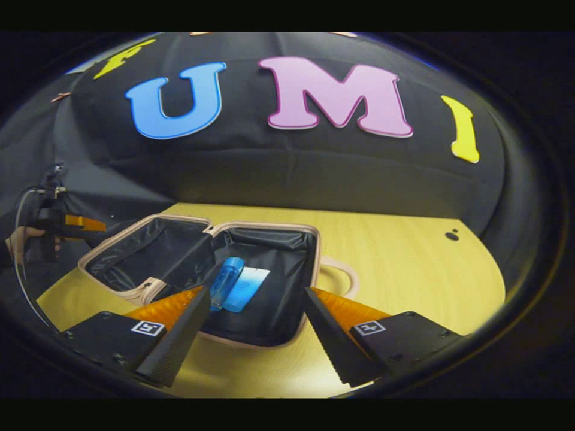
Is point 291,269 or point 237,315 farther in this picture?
point 291,269

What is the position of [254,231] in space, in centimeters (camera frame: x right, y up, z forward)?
(-7.5, -4.2, 40.7)

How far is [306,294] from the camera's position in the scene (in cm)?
13.5

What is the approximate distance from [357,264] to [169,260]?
404 millimetres

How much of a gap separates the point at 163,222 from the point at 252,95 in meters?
0.475

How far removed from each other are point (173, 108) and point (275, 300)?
2.005 ft

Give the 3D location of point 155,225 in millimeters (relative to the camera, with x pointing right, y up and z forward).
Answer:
(-377, -25, 422)

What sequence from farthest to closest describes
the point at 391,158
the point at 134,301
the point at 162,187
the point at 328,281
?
the point at 162,187, the point at 391,158, the point at 328,281, the point at 134,301

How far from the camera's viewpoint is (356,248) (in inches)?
17.38

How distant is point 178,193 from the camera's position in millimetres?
593

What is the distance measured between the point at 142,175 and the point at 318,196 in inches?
24.77

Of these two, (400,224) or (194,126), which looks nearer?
(194,126)

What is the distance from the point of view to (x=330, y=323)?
85mm

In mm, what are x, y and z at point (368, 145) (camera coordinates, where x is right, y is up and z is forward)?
(232, 218, 412)

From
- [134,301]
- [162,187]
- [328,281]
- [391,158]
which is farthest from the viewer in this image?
[162,187]

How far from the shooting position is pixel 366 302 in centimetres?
28.6

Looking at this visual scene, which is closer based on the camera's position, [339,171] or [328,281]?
[328,281]

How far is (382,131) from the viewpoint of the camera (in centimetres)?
37.1

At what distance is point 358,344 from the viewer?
58 mm

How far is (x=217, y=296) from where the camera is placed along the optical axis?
26.6cm

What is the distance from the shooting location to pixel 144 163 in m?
0.452

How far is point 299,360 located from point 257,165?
53.1 centimetres

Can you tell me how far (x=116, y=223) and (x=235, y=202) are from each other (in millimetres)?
574
